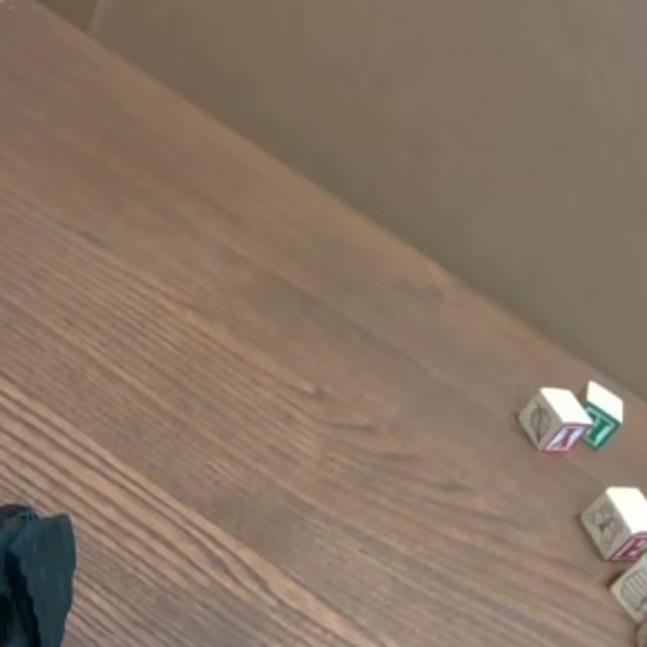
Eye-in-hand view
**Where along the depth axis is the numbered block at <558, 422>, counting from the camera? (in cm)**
46.7cm

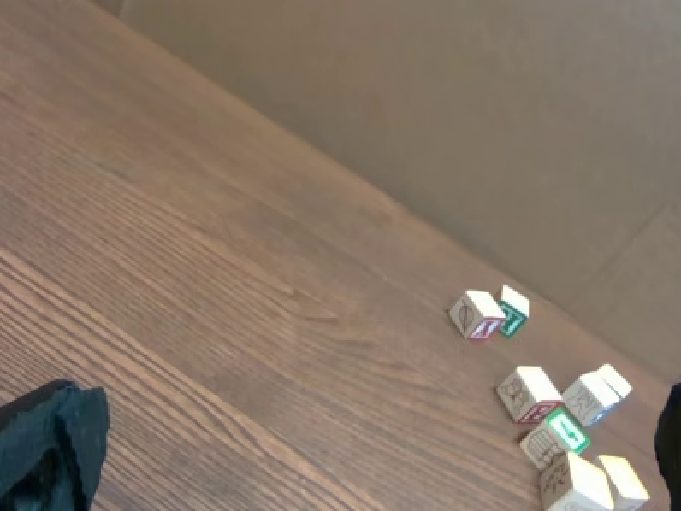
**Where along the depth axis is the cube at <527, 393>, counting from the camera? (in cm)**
41.1cm

